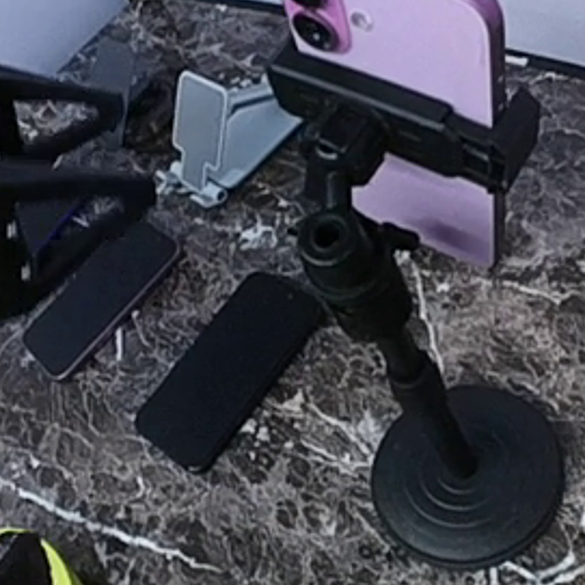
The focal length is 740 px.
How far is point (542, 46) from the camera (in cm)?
63.1
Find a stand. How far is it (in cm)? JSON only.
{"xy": [469, 458], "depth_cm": 37.6}
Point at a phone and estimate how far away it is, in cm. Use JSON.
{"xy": [216, 387], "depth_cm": 48.7}
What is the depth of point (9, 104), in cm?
34.7
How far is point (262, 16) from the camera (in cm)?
77.1
